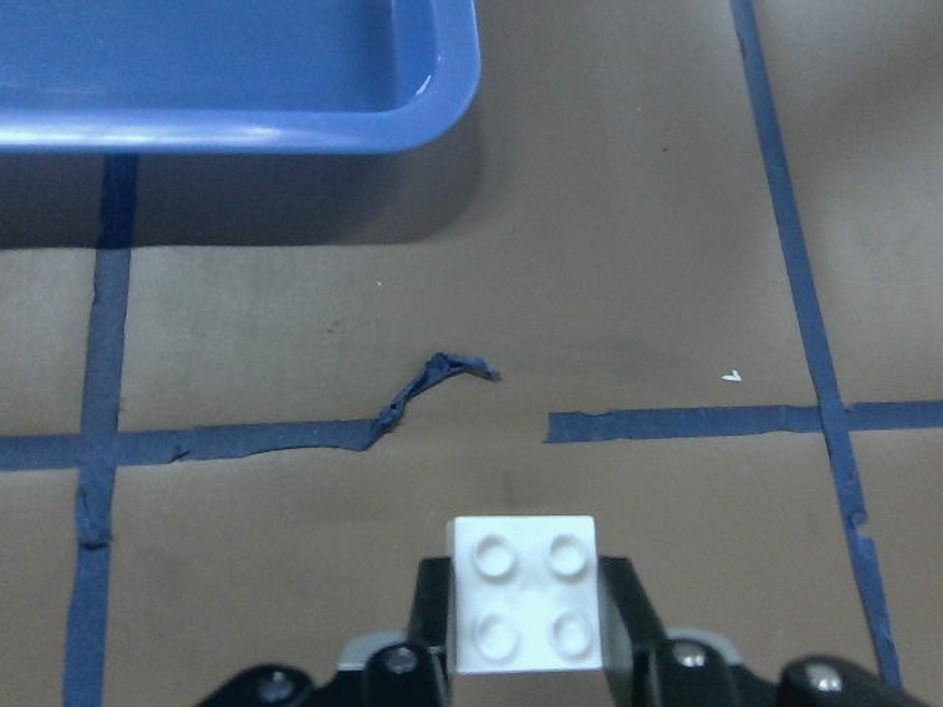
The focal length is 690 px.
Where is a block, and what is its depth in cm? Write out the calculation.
Location: (525, 617)
Opposite edges: (523, 517), (527, 670)
Size in pixels = √((527 − 523)² + (670 − 517)²) = 153 px
Physical size ≈ 3.2 cm
Depth = focal length × physical size / size in pixels = 690 × 3.2 / 153 = 14.4 cm
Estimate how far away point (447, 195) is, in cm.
24.0
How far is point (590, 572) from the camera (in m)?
0.152
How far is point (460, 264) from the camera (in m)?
0.234
